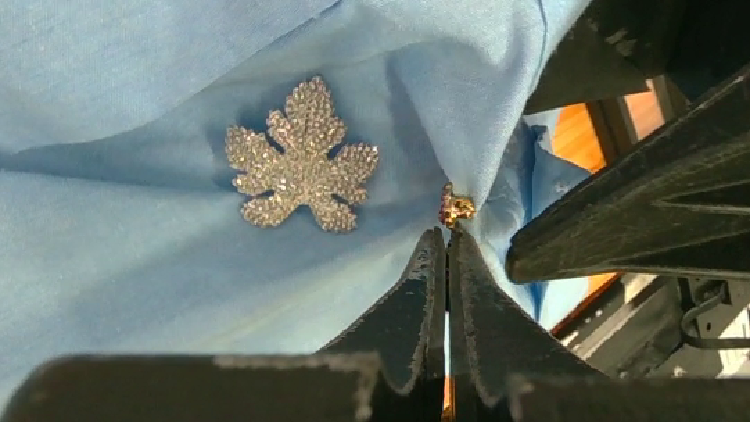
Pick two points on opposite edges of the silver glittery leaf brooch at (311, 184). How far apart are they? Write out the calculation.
Real span ≈ 4.4 cm
Edges: (268, 113), (340, 232)
Span in pixels = sqrt((340 - 268)^2 + (232 - 113)^2) = 139 px
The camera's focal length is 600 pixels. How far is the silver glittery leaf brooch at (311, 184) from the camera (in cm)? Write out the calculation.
Distance = focal length * real span / span in pixels = 600 * 4.4 / 139 = 19.0 cm
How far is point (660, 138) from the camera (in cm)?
12.4
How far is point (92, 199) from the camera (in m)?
0.16
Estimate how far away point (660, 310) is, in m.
0.39
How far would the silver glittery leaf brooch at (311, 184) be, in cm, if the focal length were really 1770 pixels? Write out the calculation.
Distance = focal length * real span / span in pixels = 1770 * 4.4 / 139 = 56.0 cm
